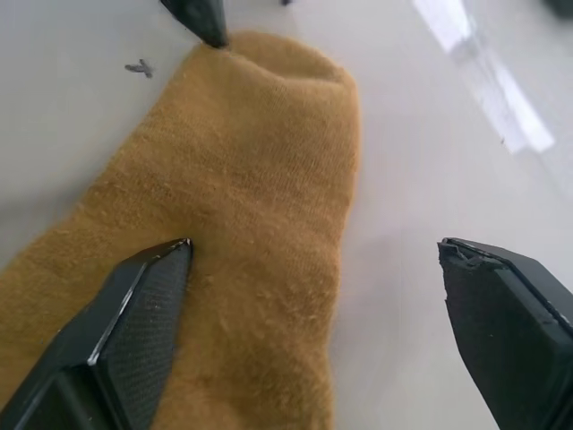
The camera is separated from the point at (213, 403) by 8 cm.
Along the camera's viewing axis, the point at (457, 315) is 9 cm out.
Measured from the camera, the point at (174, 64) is 12 cm away.
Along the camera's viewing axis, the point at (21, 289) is 9 cm out.
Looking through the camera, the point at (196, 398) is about 8 cm away.
